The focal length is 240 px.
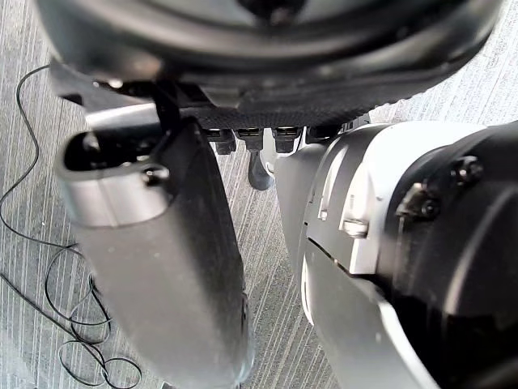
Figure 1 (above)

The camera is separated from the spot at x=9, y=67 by 56.4 cm.
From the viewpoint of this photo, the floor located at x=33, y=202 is 63.7 cm away.
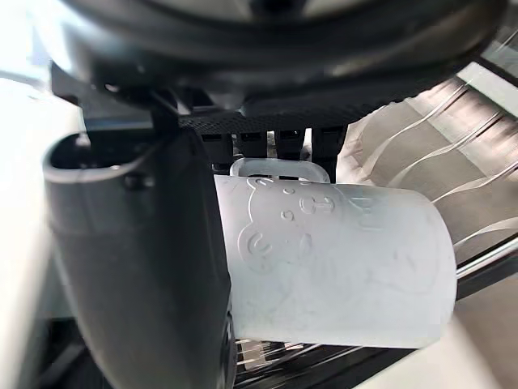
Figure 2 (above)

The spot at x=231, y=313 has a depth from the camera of 7.5 cm.
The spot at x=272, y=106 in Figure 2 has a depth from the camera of 5.7 cm.
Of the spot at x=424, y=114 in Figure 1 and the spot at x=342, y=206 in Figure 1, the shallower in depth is the spot at x=342, y=206 in Figure 1.
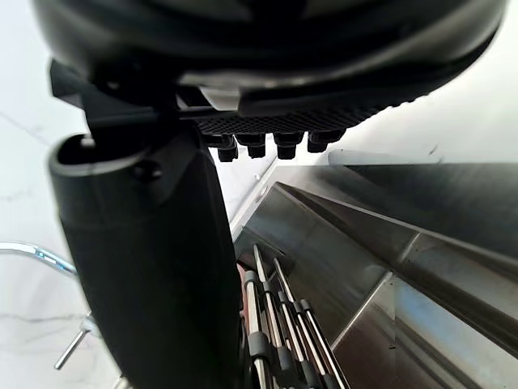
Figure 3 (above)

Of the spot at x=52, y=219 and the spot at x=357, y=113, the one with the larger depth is the spot at x=52, y=219.
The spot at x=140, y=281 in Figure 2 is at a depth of 4.8 cm.
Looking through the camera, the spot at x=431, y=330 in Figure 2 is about 7.9 cm away.
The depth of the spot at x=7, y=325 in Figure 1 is 71.2 cm.
